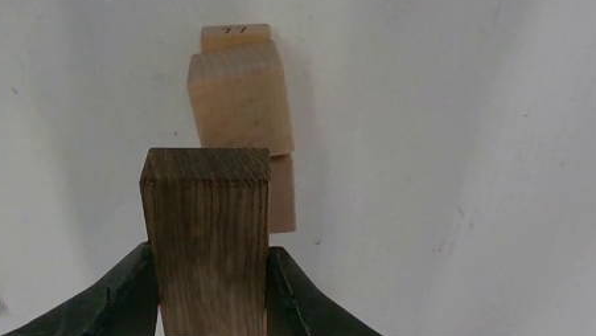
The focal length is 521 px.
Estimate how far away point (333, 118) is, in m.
0.21
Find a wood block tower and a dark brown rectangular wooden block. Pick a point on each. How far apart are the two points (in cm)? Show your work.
Wood block tower: pixel (241, 103), depth ≈ 15.8 cm
Dark brown rectangular wooden block: pixel (205, 221), depth ≈ 12.5 cm
Difference across the image ≈ 3.5 cm
Depth difference = 15.8 - 12.5 = 3.3 cm
Total distance = √(difference across the image² + depth difference²) = √(3.5² + 3.3²) = 4.8 cm
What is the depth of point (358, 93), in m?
0.20
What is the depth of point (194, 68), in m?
0.17
